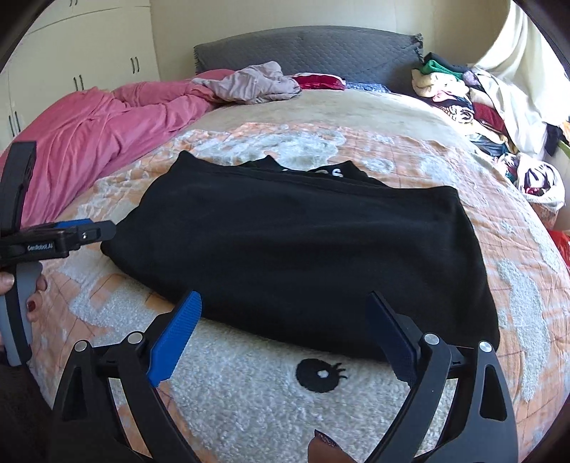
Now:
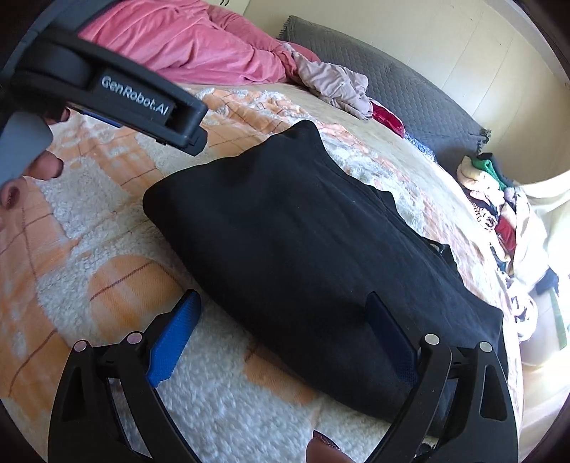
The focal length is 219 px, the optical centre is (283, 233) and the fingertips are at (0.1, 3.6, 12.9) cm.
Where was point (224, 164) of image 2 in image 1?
[139, 213]
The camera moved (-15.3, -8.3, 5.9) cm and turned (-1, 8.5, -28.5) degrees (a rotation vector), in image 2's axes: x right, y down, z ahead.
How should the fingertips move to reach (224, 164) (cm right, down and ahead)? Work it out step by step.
In image 1: (139, 213)
Lens distortion: too large to triangulate
Depth by eye ≈ 14.7 cm
Right of the camera ≈ -4.2 cm
Down from the camera ≈ -4.9 cm
From the fingertips = (right, down, depth) - fingertips = (-4.2, -4.9, 14.7) - (0.1, 3.6, 12.9) = (-4.3, -8.5, 1.8) cm
If I closed now, would that point be between the fingertips? no
